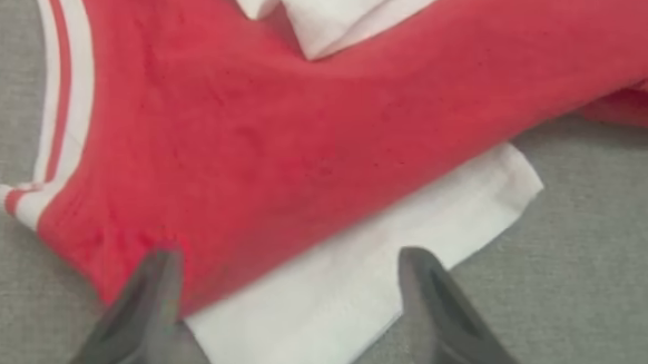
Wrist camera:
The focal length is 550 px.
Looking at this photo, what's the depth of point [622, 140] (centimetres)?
I'd estimate 22.6 centimetres.
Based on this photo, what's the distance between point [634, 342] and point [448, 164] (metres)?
Roughly 0.088 metres.
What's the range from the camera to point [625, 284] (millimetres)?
190 millimetres.
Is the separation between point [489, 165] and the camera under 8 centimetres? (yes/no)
No.
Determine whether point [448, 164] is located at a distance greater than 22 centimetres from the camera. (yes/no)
No.
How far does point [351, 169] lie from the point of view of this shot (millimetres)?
Somewhere near 158 millimetres.
